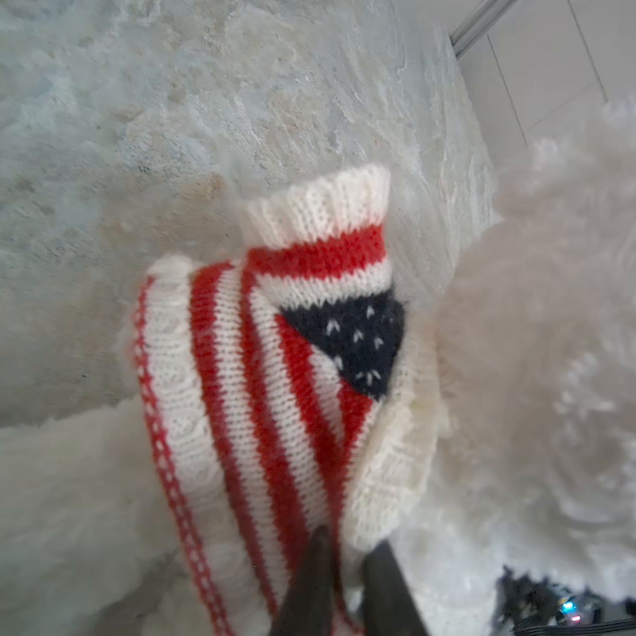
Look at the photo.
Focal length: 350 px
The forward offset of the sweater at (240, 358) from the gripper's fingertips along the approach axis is 0.021 metres.
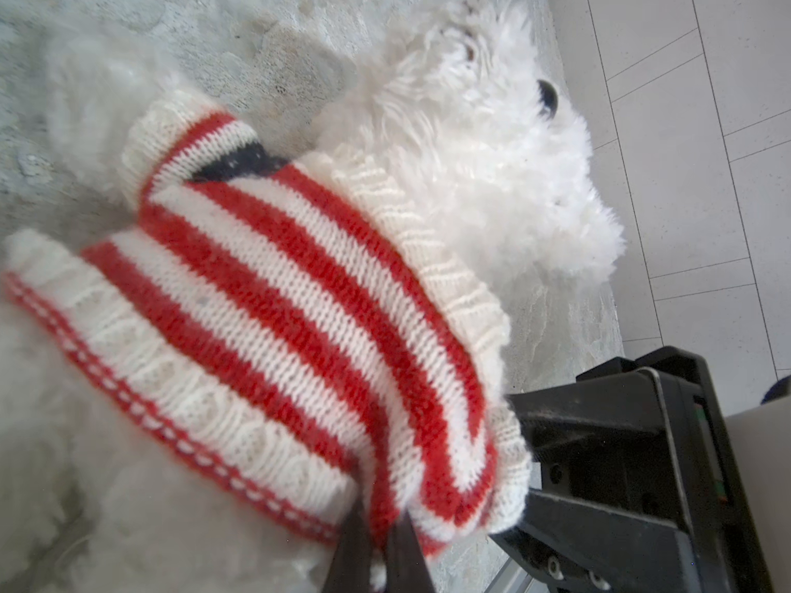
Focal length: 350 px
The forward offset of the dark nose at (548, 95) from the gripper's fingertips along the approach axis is 0.089 metres.
